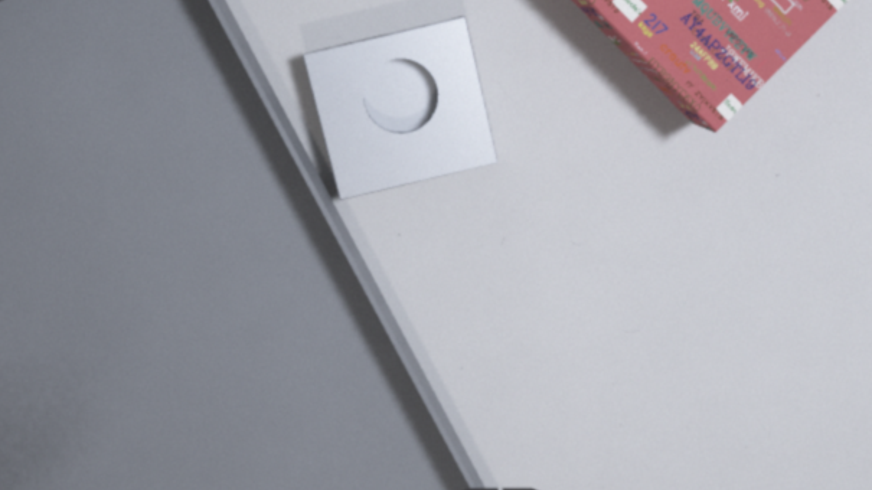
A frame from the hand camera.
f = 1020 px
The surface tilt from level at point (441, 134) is 0°.
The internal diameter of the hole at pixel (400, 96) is 1 in.
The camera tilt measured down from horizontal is 76°.
